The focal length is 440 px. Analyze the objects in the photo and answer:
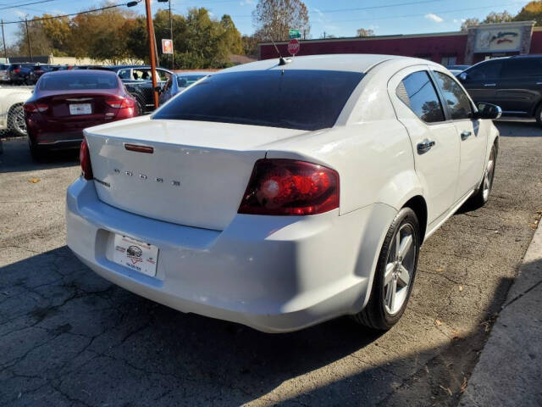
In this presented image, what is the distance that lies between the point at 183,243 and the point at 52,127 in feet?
18.4

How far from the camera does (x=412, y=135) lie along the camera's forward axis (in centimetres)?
264

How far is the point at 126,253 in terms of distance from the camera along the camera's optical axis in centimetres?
223

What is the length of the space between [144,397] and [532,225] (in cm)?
389

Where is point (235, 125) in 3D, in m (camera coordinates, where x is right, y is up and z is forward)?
(-0.20, 0.43, 2.49)

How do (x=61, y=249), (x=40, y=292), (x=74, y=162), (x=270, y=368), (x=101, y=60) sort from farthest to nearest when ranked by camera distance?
(x=101, y=60)
(x=74, y=162)
(x=61, y=249)
(x=40, y=292)
(x=270, y=368)

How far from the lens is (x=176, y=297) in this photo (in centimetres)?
204

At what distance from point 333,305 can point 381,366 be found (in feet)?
1.75

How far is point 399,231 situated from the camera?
2.47 metres

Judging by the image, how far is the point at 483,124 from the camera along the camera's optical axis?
4164 mm

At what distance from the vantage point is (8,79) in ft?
119

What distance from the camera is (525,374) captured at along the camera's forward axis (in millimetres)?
2195

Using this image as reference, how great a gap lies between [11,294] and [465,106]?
151 inches

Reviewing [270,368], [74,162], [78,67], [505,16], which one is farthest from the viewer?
[505,16]

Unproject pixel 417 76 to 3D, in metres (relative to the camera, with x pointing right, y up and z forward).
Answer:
(1.03, 0.89, 3.13)

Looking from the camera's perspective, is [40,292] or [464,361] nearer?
[464,361]

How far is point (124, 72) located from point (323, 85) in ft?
41.7

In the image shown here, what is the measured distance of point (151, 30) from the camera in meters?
11.5

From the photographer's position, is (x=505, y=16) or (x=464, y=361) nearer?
(x=464, y=361)

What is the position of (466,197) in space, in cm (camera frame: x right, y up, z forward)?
(176, 5, 399)

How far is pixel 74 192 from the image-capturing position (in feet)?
8.60

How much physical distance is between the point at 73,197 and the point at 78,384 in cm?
105

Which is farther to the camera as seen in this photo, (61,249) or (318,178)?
(61,249)
